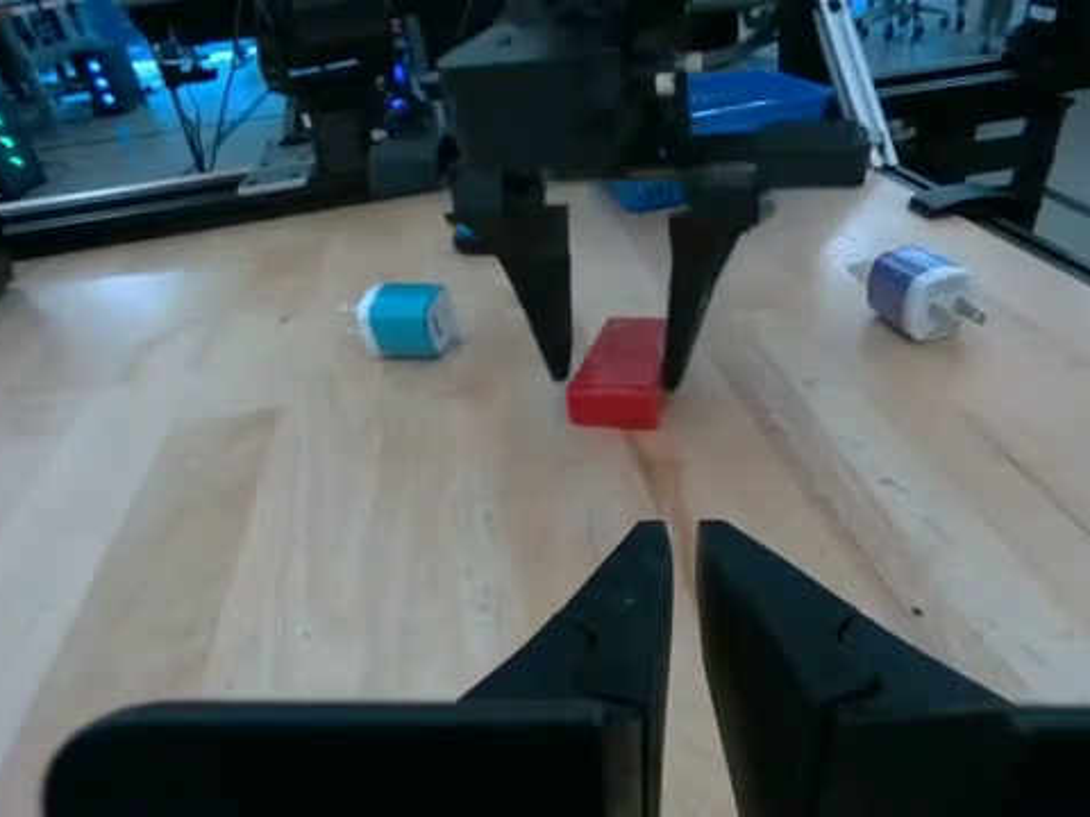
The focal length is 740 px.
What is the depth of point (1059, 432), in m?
0.255
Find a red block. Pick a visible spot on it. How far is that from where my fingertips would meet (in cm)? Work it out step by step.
Where the fingertips would meet: at (675, 545), depth ≈ 11.0 cm
Red block: at (614, 393), depth ≈ 27.9 cm
Forward = object depth − fingertip depth = 27.9 − 11.0 = 16.9 cm
Right of the fingertips ≈ -0.8 cm
Down from the fingertips ≈ -2.8 cm
Straight-line distance = √(forward² + right² + down²) = √(16.9² + (-0.8)² + (-2.8)²) = 17.1 cm
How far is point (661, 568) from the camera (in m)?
0.088
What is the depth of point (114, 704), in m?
0.200
